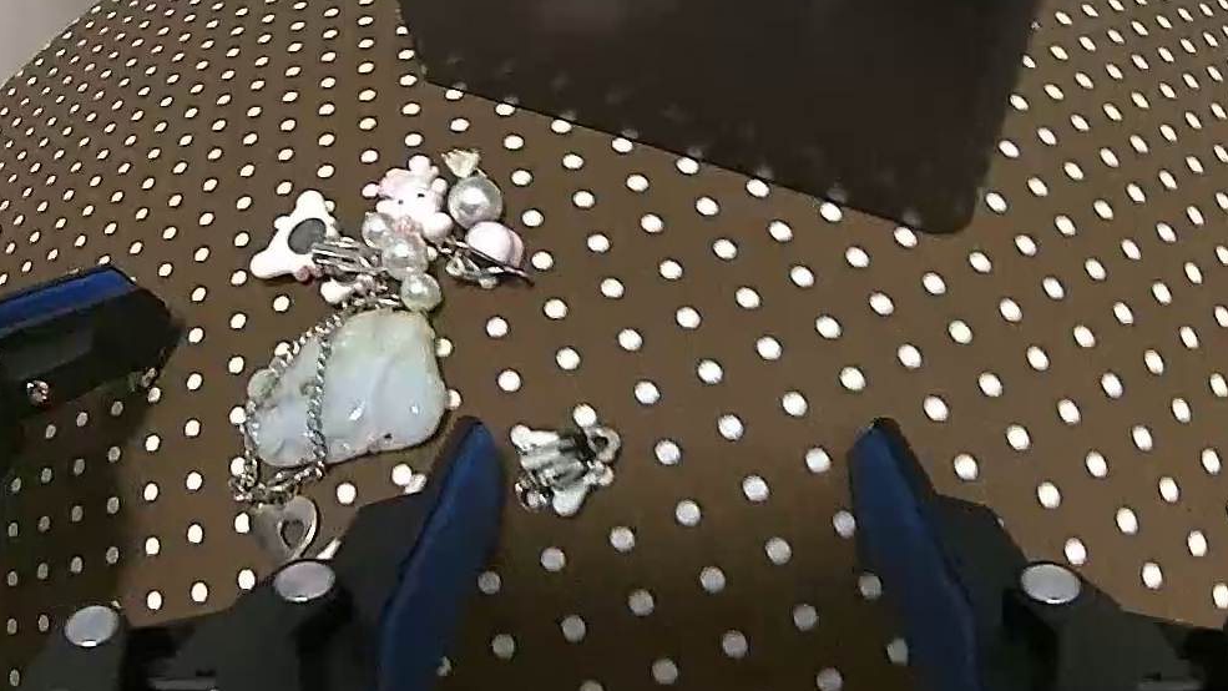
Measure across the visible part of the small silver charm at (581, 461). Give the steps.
Actual size ≈ 1.7 cm
Endpoints: (517, 467), (617, 458)
Size in the image = √((617 - 517)² + (467 - 458)²) = 100 px
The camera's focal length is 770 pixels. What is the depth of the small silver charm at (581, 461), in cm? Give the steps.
Depth = focal length · actual size / size in the image = 770 · 1.7 / 100 = 13.1 cm
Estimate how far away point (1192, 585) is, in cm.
10.3
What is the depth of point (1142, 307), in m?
0.137
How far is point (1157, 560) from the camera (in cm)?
10.7
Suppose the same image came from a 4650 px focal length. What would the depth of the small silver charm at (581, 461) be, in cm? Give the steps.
Depth = focal length · actual size / size in the image = 4650 · 1.7 / 100 = 79.0 cm
